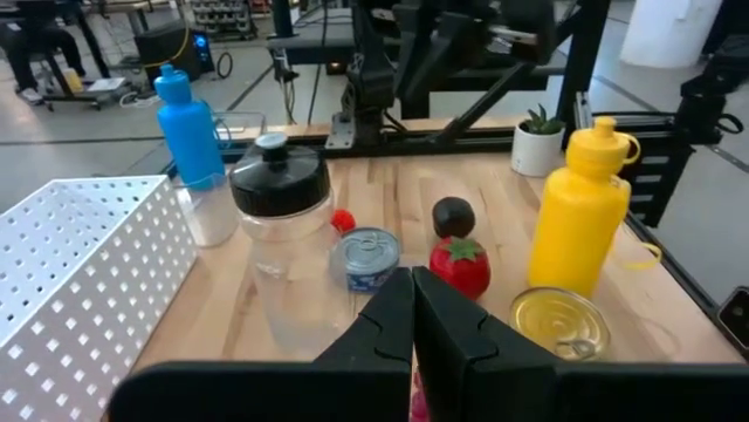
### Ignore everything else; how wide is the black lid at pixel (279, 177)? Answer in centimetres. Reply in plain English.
To grasp the black lid at pixel (279, 177), the gripper must open about 6.2 cm.

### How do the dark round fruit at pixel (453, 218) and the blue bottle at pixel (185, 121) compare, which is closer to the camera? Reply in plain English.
Comparing how far the dark round fruit at pixel (453, 218) and the blue bottle at pixel (185, 121) are from the camera, the nearer is the dark round fruit.

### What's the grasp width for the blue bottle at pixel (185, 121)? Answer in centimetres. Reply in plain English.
The physical width of the blue bottle at pixel (185, 121) comes out to 7.4 cm.

